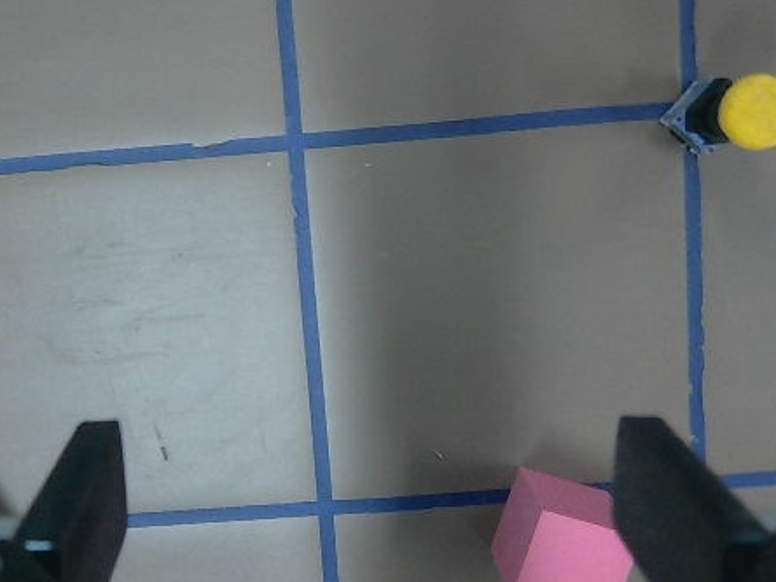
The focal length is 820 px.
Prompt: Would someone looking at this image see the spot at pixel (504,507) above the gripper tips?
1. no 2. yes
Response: 1.

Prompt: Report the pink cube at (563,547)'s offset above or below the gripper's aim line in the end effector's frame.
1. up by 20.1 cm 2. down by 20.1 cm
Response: 2.

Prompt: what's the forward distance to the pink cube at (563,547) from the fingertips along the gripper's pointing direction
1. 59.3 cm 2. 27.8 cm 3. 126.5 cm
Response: 2.

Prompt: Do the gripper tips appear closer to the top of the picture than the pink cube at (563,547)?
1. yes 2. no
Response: 1.

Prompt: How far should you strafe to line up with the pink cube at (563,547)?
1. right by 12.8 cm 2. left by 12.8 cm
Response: 1.

